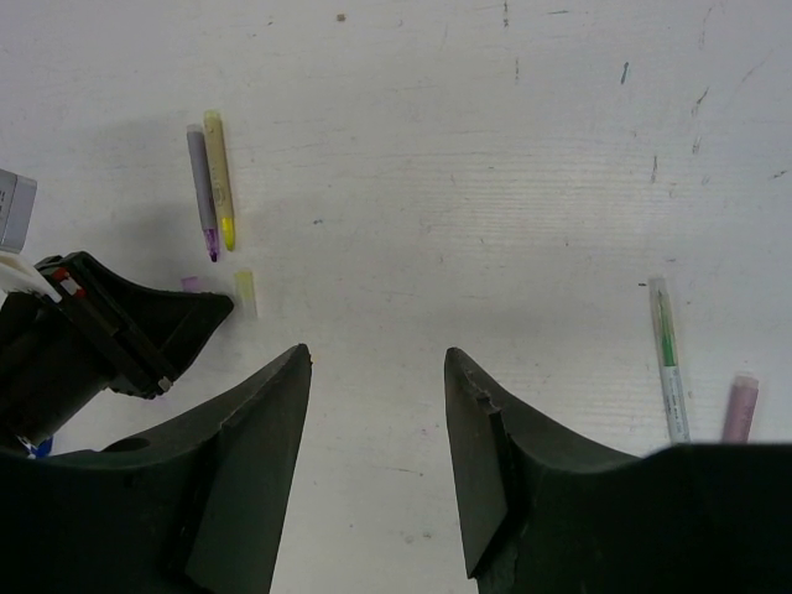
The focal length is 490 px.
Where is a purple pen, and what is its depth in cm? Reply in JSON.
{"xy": [196, 145], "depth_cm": 37.3}
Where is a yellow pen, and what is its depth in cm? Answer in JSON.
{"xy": [213, 124], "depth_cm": 36.6}
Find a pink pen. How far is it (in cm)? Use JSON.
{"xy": [744, 395], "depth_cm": 28.6}
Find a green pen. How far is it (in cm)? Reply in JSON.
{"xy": [658, 293], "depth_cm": 29.4}
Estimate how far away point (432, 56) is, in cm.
31.7
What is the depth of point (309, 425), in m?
0.38
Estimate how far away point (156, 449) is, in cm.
7.2
